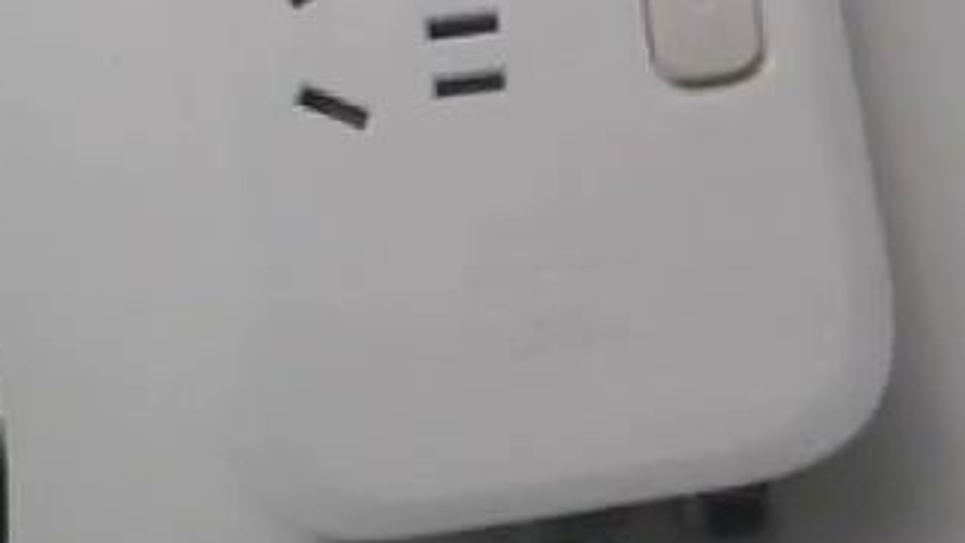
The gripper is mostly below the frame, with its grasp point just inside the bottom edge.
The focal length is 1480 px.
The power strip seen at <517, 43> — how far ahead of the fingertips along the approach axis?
5.0 cm
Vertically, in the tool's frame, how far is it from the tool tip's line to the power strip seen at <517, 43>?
Up 2.5 cm
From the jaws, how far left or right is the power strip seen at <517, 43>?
Left 1.1 cm
